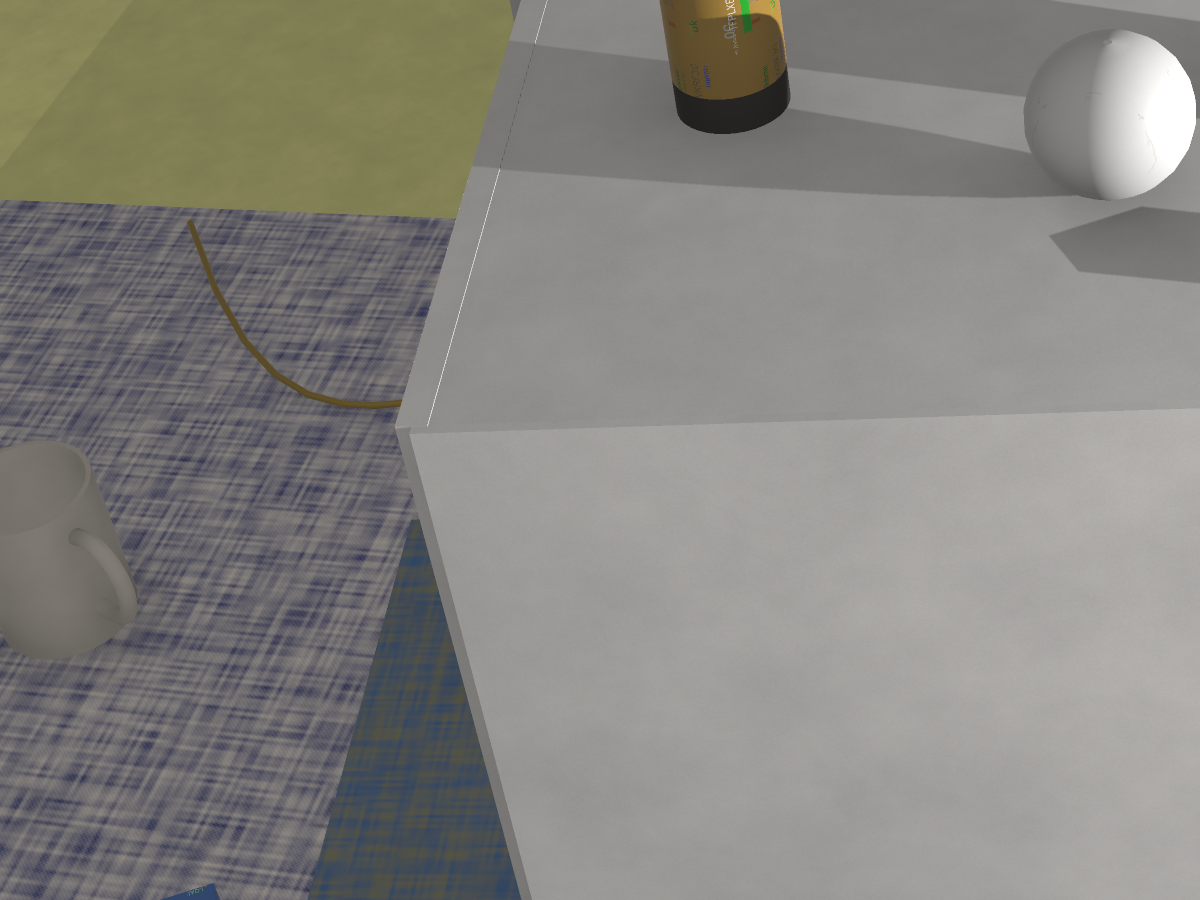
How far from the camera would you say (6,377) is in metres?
1.633

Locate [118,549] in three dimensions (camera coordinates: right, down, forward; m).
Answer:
(-0.278, 0.057, 1.417)

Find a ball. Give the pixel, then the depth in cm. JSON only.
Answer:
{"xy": [1109, 114], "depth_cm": 79.5}

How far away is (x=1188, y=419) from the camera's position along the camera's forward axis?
2.461 ft

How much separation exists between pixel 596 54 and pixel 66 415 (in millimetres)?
732

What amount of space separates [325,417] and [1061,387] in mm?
845

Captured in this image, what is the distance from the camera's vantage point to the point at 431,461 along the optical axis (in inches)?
31.58

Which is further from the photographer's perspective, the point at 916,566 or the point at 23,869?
the point at 23,869

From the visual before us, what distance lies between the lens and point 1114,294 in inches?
31.30

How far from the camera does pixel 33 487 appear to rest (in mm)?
1431

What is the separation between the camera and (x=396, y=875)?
1.247 metres

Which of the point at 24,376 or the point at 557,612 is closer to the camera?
the point at 557,612

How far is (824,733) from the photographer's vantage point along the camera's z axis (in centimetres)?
86.3

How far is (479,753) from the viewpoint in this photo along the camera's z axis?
1303 mm

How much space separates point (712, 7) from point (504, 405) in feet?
0.565

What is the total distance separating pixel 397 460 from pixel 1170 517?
0.788 m

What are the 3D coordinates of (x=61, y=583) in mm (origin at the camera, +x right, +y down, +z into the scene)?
(-303, 75, 1380)

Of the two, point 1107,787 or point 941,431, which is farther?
point 1107,787
